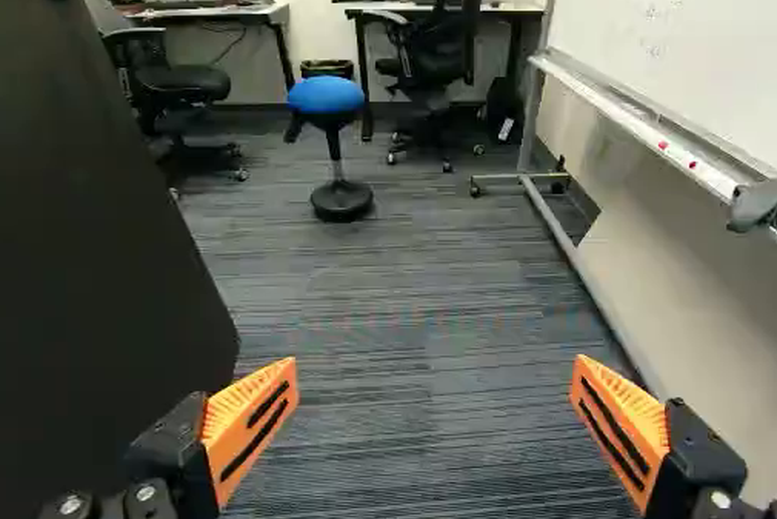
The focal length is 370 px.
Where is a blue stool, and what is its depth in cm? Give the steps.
Location: (328, 102)
Edge pixels: (323, 75), (337, 221)
Size in pixels = sqrt((337 - 323)**2 + (221 - 75)**2) = 147 px
Actual size ~ 63.0 cm
Depth = focal length * actual size / size in pixels = 370 * 63.0 / 147 = 158.6 cm
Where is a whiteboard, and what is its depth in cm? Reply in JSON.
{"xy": [748, 17], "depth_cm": 67.3}
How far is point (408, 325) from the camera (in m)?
1.340
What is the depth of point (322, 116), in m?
1.514
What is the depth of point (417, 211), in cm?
193.1
